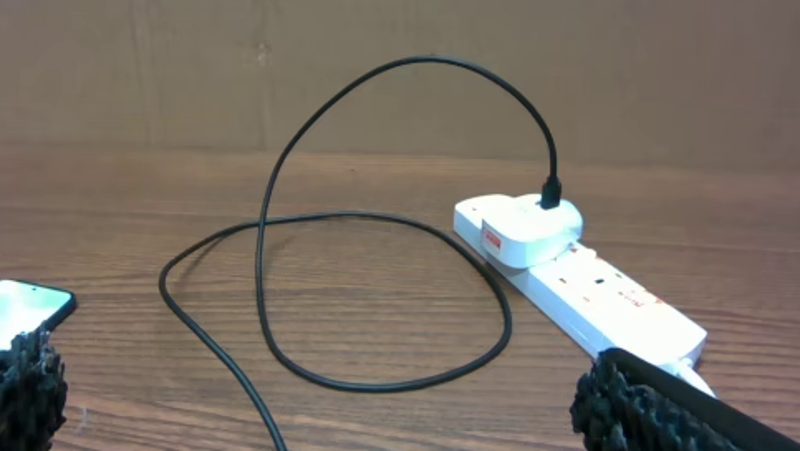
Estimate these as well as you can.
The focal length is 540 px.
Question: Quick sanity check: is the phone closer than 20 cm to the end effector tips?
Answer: No

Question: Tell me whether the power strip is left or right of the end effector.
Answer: right

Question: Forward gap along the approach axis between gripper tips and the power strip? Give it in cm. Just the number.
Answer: 20.9

